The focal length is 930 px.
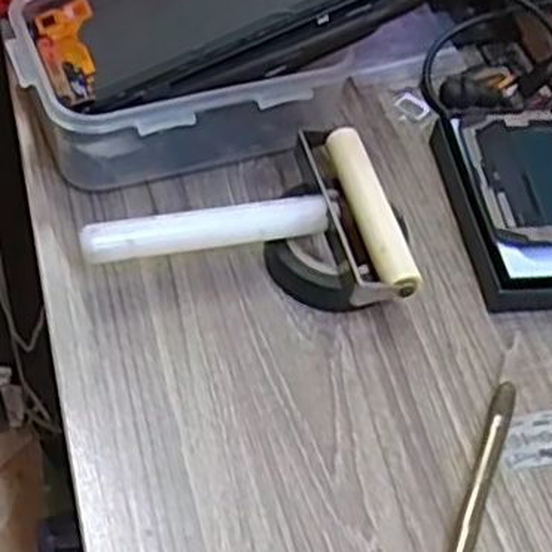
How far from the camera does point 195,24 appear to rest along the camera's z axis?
37.7 centimetres

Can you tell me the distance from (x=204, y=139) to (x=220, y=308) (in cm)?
7.9

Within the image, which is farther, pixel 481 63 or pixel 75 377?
pixel 481 63

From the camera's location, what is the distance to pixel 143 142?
1.267 ft

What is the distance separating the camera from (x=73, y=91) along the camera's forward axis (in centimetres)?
36.8

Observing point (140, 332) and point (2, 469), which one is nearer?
point (140, 332)

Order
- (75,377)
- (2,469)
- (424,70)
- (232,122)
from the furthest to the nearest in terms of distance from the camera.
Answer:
(2,469), (424,70), (232,122), (75,377)

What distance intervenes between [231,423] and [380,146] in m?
0.16

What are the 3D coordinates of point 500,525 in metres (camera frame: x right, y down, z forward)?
(0.079, 0.088, 0.333)

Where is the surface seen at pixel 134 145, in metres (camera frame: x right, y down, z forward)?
(-0.059, -0.055, 0.384)

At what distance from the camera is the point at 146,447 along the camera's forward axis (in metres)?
0.33

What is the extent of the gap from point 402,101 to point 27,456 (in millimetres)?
801

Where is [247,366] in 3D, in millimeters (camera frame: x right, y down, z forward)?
(-11, 35, 358)

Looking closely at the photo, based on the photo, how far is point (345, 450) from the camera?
1.125 ft

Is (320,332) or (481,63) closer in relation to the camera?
(320,332)

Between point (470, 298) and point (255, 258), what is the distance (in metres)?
0.09

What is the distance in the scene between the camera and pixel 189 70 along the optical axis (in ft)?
1.21

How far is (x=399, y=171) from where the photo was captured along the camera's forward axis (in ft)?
1.42

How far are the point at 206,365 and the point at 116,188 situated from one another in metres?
0.09

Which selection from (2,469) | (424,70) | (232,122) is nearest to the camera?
(232,122)

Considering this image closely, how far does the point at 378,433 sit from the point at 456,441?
0.03 metres

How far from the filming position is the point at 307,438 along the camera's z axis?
13.51 inches

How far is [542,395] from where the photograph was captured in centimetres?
36.7
